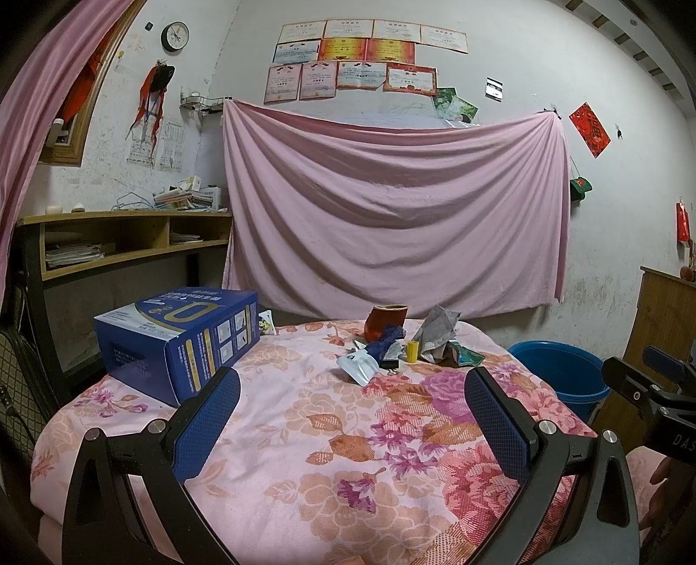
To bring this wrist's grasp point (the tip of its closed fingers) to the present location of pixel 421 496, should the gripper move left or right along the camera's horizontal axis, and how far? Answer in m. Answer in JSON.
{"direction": "right", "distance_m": 0.047}

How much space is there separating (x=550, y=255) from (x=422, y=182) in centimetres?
79.2

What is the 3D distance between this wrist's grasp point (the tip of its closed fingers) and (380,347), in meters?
0.19

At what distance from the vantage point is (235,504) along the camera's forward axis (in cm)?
11.2

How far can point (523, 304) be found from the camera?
1.20m

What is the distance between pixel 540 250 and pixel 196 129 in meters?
2.04

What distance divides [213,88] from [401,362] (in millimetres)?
1828

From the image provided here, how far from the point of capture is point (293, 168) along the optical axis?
116.4cm

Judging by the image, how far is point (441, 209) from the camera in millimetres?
1171

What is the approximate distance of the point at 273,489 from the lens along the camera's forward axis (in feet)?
0.43

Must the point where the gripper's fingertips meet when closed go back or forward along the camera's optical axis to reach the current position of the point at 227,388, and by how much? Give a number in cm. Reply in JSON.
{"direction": "back", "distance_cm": 3.6}

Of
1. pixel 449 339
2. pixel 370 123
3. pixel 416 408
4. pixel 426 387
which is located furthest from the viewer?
pixel 370 123

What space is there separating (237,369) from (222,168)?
1.34 metres

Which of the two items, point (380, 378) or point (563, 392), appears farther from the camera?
point (563, 392)

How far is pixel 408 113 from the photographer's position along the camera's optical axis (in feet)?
3.66

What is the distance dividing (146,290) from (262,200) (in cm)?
74.3

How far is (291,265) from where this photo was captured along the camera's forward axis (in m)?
1.23

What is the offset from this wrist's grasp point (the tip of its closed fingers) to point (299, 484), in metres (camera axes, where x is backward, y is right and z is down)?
(-0.010, -0.032, 0.090)

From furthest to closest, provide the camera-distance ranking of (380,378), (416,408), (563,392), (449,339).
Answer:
(563,392)
(449,339)
(380,378)
(416,408)

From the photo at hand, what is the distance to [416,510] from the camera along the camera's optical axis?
0.393 feet

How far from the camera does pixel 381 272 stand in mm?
1240

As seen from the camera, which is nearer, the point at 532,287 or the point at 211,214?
the point at 211,214

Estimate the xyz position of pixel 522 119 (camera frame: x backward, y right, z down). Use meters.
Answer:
(-1.012, 0.959, -0.966)

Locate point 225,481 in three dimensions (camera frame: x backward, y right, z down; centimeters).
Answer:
(-12.8, -8.1, 12.3)

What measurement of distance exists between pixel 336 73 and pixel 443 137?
685 millimetres

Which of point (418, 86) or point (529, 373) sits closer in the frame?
point (529, 373)

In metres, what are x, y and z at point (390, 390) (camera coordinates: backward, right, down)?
(-0.265, 0.043, 0.102)
